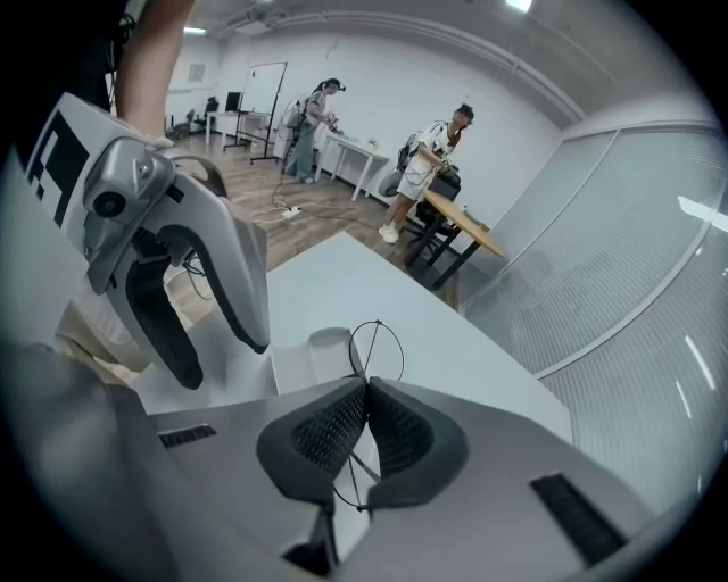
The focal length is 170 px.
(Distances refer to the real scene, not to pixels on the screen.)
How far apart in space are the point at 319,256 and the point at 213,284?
0.717ft

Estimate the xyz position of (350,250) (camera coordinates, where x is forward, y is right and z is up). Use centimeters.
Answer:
(32.9, -3.3, 8.4)

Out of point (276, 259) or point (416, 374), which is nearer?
point (416, 374)

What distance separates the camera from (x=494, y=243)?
1374 millimetres

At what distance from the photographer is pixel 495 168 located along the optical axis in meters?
1.763

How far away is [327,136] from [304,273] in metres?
3.030

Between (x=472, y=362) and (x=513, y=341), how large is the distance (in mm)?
957

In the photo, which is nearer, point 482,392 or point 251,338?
point 251,338

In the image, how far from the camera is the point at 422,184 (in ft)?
5.378

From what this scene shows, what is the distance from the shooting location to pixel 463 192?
216.0cm

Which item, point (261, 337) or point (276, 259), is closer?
point (261, 337)

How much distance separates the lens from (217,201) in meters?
0.071

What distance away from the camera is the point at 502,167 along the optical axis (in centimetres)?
170.6

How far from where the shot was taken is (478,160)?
1.817 meters

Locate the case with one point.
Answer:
[298, 362]

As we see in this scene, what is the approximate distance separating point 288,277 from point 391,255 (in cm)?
188.2

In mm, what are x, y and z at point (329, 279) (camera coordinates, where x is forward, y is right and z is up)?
(269, -61, 23)

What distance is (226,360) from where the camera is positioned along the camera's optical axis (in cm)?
15.9
